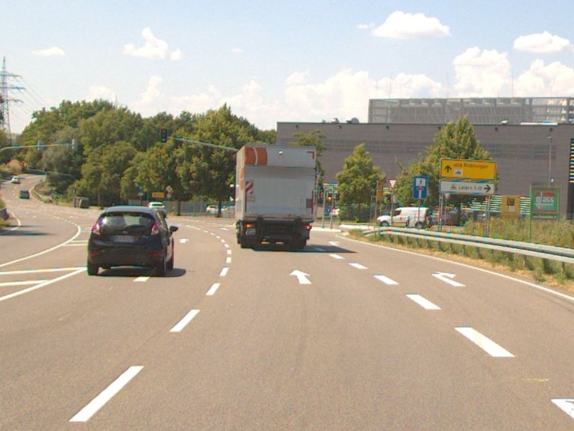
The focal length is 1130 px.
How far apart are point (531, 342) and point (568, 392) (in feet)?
12.7

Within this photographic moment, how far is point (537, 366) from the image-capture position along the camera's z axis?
11381mm

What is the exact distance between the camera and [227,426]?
26.6 ft

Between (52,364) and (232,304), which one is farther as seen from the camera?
(232,304)

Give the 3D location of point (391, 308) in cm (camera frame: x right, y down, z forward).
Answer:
(168, 143, 1809)

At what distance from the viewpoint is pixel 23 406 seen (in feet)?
29.2

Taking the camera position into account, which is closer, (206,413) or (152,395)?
(206,413)

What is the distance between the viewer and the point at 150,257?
24.4 m

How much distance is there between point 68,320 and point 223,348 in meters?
3.86

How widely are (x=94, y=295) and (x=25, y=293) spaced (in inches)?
52.1

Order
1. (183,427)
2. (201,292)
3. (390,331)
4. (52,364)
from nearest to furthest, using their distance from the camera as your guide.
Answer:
(183,427) → (52,364) → (390,331) → (201,292)

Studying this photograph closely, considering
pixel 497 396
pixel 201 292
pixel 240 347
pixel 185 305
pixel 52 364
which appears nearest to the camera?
pixel 497 396

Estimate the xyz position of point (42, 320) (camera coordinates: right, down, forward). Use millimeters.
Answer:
(-3238, 1343, 15757)

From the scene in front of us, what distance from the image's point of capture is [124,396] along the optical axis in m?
9.45

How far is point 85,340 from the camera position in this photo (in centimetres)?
1339

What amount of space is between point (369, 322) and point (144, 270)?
9940 millimetres

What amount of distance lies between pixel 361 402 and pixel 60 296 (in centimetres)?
1152

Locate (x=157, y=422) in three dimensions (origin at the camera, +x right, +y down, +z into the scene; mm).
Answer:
(-912, 1420, 8323)

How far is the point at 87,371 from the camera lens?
1094 centimetres

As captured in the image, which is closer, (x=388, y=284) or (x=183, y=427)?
(x=183, y=427)

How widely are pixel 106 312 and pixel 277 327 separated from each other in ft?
10.6

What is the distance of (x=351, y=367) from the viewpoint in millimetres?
11310

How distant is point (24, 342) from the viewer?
1316 cm
